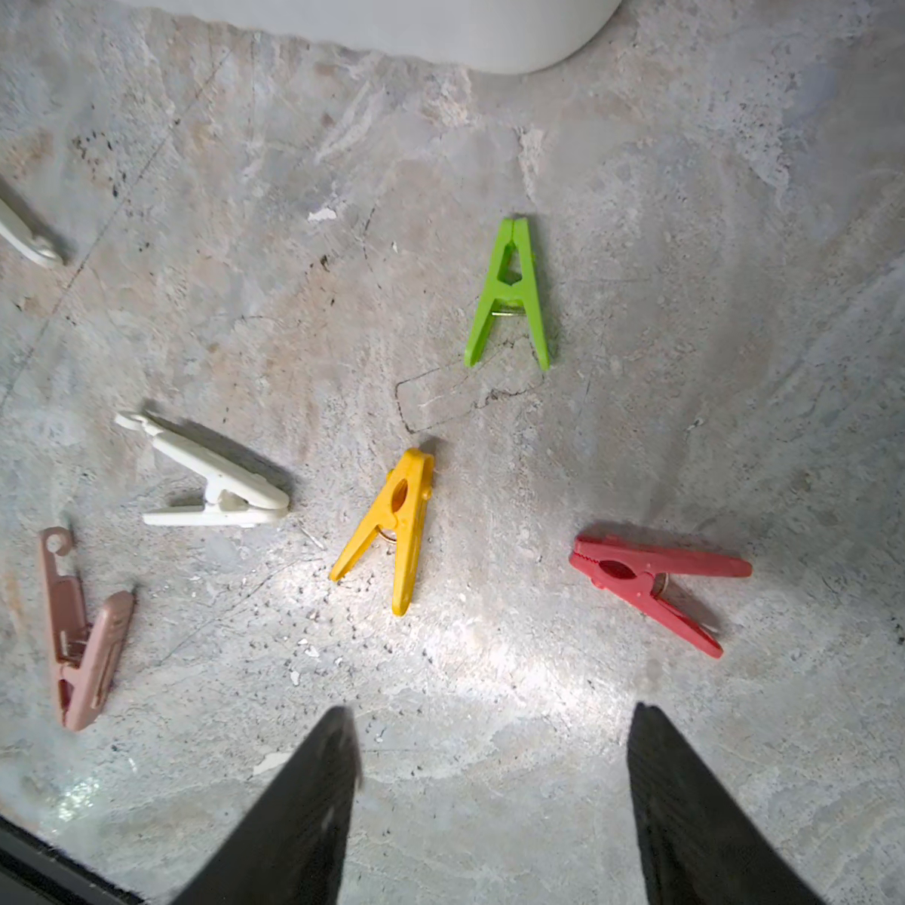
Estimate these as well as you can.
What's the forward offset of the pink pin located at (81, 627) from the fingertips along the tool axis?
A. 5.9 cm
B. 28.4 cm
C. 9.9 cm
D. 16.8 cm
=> C. 9.9 cm
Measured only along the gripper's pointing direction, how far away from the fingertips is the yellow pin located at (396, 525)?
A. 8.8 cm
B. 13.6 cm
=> A. 8.8 cm
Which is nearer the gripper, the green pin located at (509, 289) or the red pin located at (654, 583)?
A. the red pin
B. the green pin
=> A. the red pin
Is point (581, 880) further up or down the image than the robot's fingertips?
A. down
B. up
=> A. down
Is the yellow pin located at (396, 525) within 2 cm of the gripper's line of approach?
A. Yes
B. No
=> B. No
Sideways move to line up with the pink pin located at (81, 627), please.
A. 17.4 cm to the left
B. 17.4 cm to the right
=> A. 17.4 cm to the left
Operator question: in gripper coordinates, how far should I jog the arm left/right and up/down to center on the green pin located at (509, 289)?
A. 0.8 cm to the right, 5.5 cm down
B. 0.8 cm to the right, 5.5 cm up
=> B. 0.8 cm to the right, 5.5 cm up
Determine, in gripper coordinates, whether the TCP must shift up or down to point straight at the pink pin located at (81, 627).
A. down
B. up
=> A. down
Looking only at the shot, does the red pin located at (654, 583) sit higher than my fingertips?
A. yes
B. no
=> A. yes
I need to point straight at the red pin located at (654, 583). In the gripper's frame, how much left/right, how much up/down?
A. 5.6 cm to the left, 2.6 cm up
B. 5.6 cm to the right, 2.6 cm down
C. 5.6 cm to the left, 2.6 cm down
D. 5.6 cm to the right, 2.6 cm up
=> B. 5.6 cm to the right, 2.6 cm down
